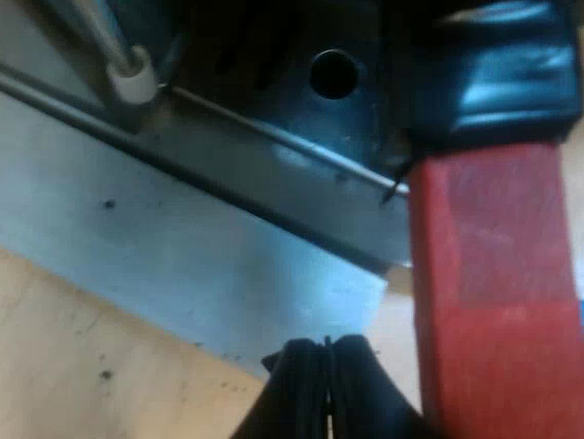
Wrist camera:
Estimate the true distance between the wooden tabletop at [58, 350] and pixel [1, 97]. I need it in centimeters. around 10.7 cm
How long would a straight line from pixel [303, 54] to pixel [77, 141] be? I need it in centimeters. around 9.0 cm
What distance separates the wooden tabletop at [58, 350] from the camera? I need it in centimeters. around 27.2 cm
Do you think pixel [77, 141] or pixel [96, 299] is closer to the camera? pixel [77, 141]
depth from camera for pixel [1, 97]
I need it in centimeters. around 24.0 cm
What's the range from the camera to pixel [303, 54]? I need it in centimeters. around 23.3 cm
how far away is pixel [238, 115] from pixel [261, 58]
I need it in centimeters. around 2.3 cm
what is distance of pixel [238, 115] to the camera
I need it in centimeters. around 23.0 cm
